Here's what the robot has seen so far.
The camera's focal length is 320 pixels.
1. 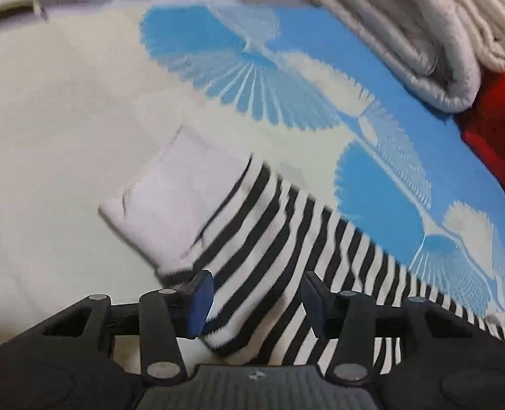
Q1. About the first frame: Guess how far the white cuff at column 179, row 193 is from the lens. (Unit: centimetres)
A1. approximately 21.3 centimeters

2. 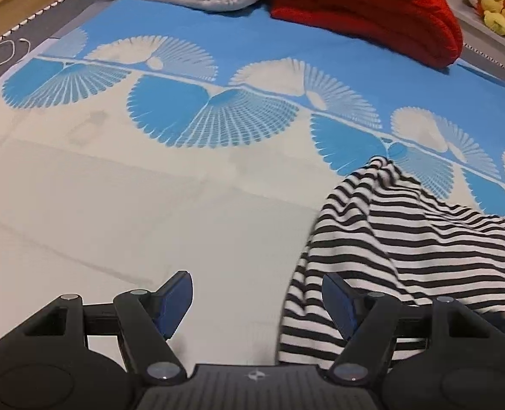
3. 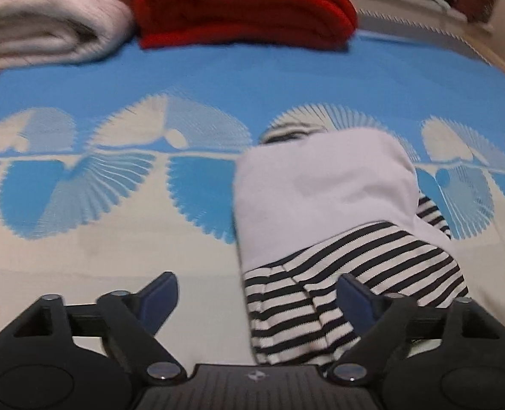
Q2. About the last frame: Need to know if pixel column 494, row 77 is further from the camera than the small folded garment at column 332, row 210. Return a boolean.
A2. true

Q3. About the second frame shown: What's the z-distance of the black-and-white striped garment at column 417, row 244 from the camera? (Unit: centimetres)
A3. approximately 31.3 centimeters

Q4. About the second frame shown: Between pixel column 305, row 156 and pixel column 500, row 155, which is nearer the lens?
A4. pixel column 305, row 156

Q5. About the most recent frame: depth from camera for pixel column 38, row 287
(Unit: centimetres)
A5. approximately 30.7 centimeters

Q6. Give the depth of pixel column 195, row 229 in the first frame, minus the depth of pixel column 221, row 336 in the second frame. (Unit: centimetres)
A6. -7.2 centimeters

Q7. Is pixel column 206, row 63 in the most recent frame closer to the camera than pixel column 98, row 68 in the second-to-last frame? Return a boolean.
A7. false

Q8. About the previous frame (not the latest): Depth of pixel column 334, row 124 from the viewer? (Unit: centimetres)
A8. approximately 49.4 centimeters

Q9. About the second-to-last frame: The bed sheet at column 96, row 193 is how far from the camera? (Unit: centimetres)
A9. approximately 34.4 centimeters

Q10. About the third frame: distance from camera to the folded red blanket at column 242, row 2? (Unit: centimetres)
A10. approximately 63.8 centimeters

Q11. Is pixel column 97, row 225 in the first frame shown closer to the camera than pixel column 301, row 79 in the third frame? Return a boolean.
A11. true

